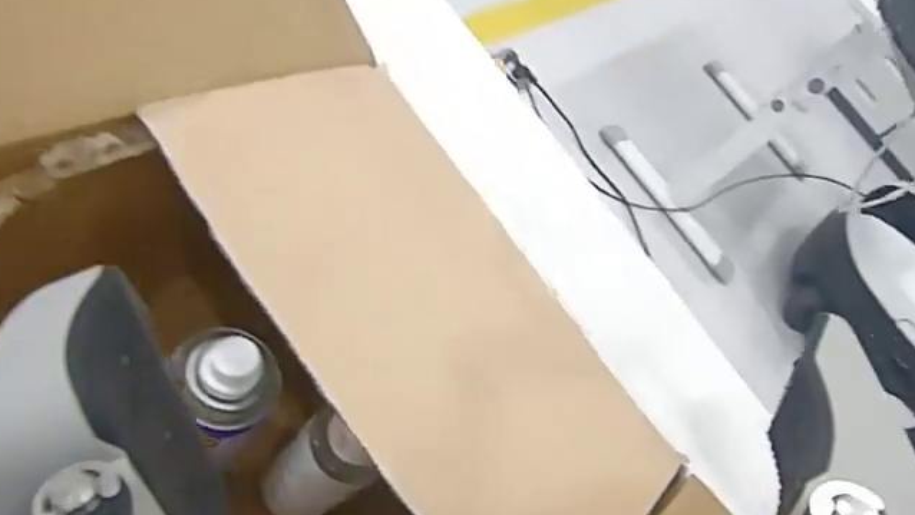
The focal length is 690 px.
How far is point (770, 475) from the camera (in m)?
0.576
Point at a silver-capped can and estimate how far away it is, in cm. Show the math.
Position in the image: (227, 378)
Edges: (204, 331), (253, 430)
Size in the image = sqrt((253 - 204)**2 + (430 - 331)**2) = 110 px
Real size ~ 4.5 cm
Depth = focal length * real size / size in the image = 690 * 4.5 / 110 = 28.2 cm
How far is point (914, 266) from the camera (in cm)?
168.0
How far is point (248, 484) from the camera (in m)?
0.350
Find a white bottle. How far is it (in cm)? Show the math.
Position in the image: (309, 464)
Edges: (289, 442), (338, 506)
Size in the image = sqrt((338 - 289)**2 + (506 - 442)**2) = 81 px
Real size ~ 3.7 cm
Depth = focal length * real size / size in the image = 690 * 3.7 / 81 = 31.5 cm
